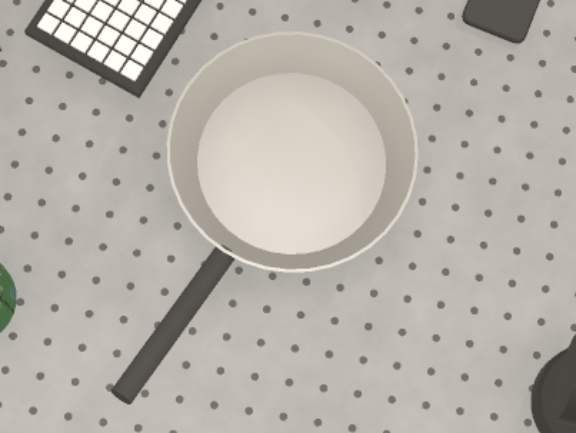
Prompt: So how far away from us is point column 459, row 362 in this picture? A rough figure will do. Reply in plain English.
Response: Approximately 1.3 metres.

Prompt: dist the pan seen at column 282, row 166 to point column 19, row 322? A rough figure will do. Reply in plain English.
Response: I'd say 0.3 metres.

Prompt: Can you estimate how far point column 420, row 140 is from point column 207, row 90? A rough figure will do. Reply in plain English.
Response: About 0.2 metres apart.

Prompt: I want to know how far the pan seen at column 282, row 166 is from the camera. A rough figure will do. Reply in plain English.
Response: Estimated at 1.3 metres.

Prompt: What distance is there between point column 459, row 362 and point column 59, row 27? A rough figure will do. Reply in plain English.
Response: Roughly 0.5 metres.

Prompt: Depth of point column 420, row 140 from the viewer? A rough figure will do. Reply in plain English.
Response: Point column 420, row 140 sits about 1.3 metres away.

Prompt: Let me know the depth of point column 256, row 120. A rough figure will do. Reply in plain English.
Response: Close to 1.3 metres.

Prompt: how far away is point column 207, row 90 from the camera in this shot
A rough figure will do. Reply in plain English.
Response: Estimated at 1.3 metres.

